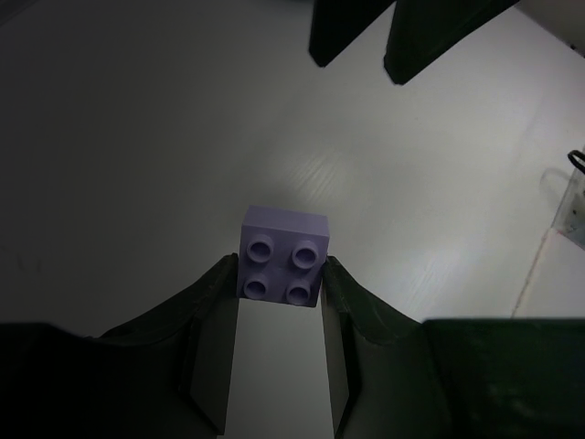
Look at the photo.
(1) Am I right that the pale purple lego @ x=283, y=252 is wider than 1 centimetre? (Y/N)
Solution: Y
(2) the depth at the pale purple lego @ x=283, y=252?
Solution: 12.6 centimetres
